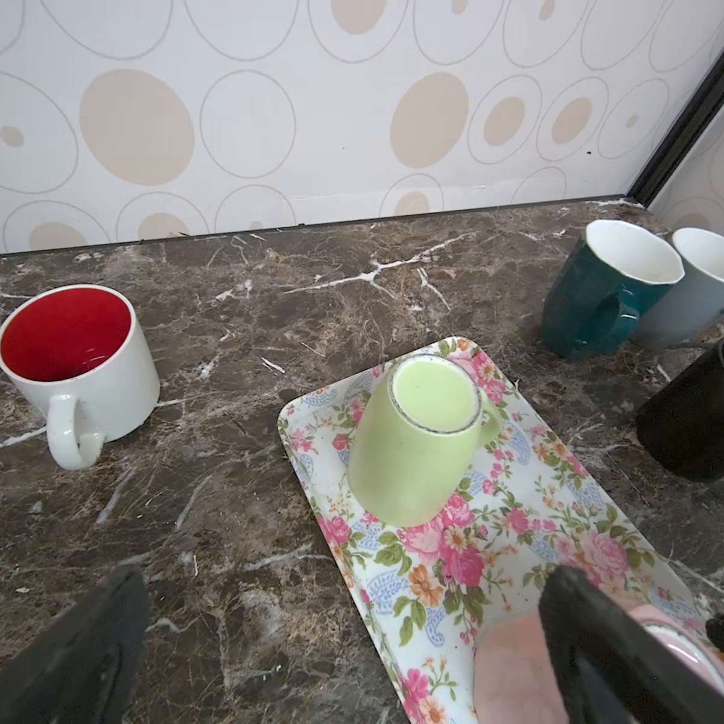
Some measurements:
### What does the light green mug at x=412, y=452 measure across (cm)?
About 7.3 centimeters.

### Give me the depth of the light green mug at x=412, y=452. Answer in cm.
About 23.7 centimeters.

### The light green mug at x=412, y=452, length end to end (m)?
About 0.119 meters.

